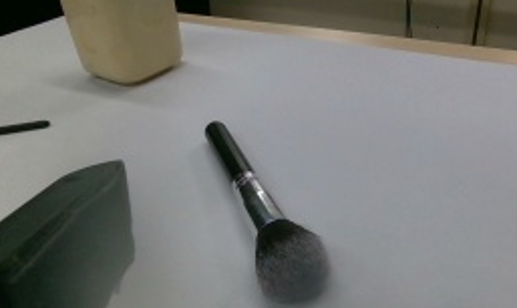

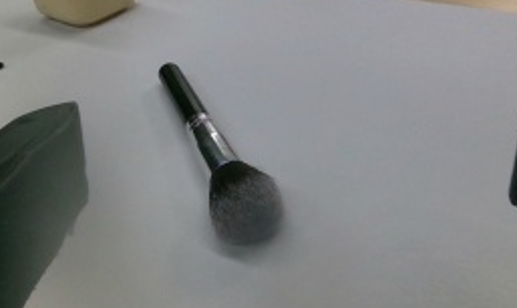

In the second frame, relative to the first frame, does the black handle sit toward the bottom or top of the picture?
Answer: top
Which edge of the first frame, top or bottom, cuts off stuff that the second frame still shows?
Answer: bottom
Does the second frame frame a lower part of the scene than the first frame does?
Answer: yes
